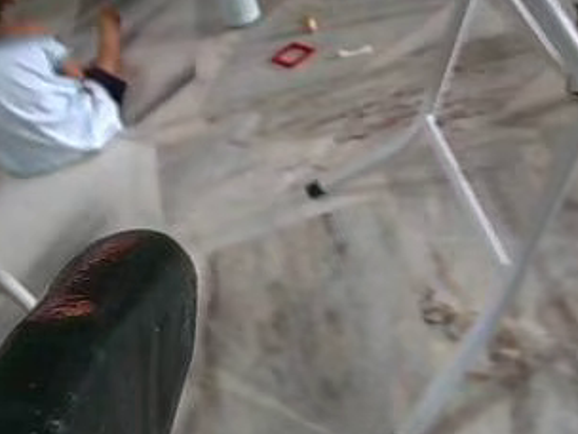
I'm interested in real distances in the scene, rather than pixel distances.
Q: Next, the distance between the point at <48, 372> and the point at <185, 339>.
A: 1.3 in
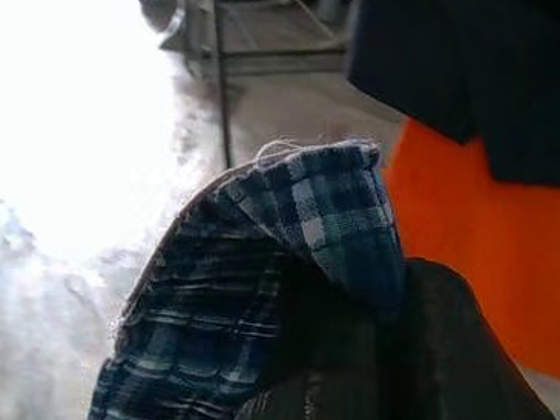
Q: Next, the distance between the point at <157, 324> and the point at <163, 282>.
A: 0.3 in
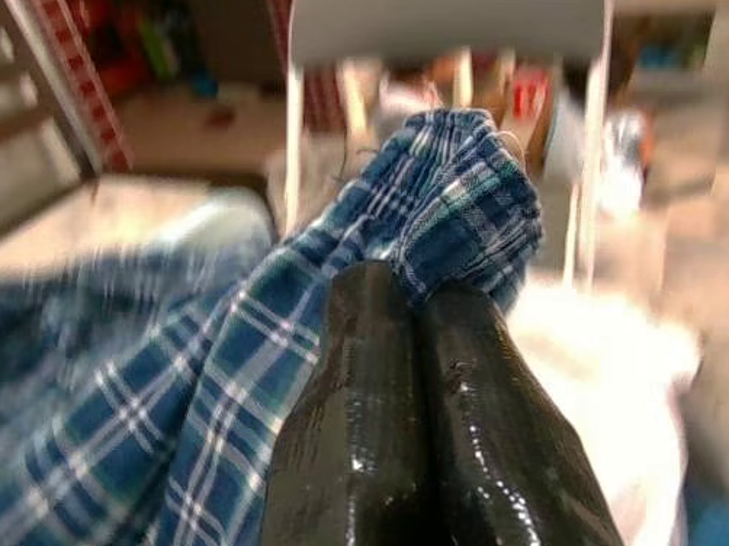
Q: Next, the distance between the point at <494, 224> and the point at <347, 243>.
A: 1.6 in
